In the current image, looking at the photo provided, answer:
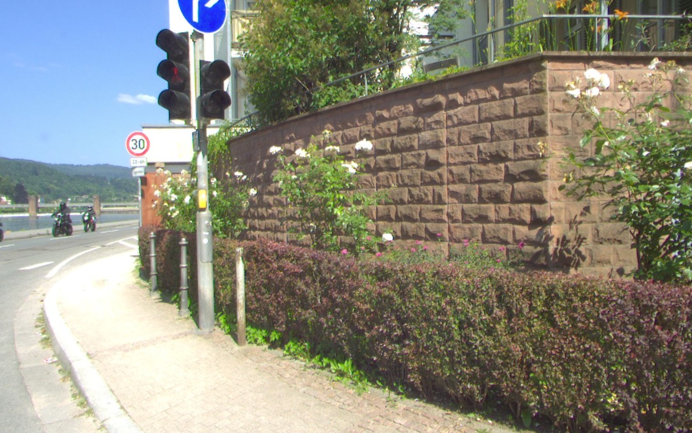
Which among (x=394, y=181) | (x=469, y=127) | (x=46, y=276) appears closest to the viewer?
(x=469, y=127)

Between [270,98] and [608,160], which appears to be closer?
[608,160]

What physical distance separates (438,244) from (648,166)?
90.0 inches

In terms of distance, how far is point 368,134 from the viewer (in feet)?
18.6

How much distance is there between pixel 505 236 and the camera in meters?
4.44

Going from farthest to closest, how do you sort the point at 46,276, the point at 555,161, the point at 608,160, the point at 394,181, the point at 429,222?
the point at 46,276 > the point at 394,181 > the point at 429,222 > the point at 555,161 > the point at 608,160

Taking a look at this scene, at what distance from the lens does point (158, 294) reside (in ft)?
23.1

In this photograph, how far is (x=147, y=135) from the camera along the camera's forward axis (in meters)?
11.8

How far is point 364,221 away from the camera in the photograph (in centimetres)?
464

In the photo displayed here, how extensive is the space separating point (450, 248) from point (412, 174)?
2.91ft

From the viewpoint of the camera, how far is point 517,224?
434 cm

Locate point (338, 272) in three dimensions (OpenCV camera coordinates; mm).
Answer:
(-60, 423, 3855)

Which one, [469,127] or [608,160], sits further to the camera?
[469,127]

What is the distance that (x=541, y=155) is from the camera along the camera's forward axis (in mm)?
4165

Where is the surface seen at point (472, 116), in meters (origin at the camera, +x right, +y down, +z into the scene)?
(1.20, -0.91, 4.63)

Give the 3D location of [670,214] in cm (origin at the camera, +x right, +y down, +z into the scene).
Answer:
(188, -1, 284)

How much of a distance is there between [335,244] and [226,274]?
1.23 m

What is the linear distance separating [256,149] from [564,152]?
5.14 meters

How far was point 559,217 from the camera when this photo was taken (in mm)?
4117

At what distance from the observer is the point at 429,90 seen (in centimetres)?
498

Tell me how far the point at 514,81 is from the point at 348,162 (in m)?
1.87

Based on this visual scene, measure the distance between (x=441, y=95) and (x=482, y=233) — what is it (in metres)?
1.37

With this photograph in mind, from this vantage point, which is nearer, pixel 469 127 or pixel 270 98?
pixel 469 127
